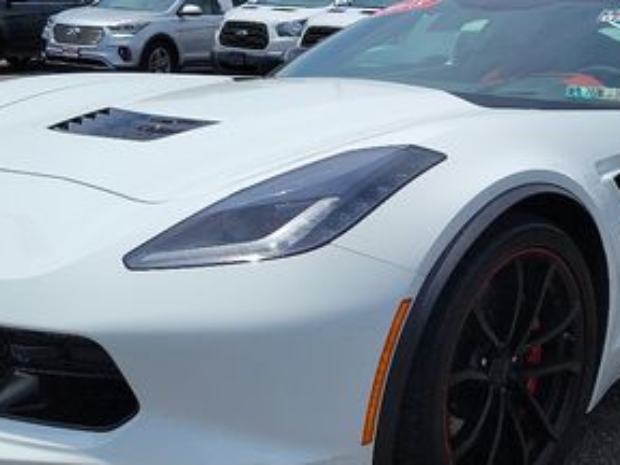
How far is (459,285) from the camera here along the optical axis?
2.55 m

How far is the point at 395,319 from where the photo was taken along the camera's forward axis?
7.97 feet

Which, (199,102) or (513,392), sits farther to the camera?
(199,102)

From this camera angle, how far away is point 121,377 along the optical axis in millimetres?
2367

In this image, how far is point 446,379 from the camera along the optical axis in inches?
99.6

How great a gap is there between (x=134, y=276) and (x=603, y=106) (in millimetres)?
1610

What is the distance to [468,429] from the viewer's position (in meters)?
2.66

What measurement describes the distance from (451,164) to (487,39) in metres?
1.24

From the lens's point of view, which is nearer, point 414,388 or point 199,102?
point 414,388

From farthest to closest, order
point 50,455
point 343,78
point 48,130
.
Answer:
point 343,78 > point 48,130 > point 50,455

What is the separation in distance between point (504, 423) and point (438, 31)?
1.64 metres

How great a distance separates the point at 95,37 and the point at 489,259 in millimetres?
14229

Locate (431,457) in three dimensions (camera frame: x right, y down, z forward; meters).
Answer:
(0.26, 0.48, 2.53)

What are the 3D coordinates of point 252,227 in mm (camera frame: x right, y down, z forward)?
(-116, -11, 2463)

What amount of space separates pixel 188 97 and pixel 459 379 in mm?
1335

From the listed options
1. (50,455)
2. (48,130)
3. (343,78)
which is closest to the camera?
(50,455)

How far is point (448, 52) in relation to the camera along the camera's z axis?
3800 mm

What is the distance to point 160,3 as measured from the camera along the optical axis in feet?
56.3

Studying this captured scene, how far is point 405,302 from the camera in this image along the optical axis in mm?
2445

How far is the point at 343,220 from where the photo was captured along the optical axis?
246 cm

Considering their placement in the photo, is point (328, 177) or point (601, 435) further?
point (601, 435)

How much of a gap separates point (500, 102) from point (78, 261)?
137 centimetres

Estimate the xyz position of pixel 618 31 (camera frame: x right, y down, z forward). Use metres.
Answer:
(0.98, -0.64, 3.75)
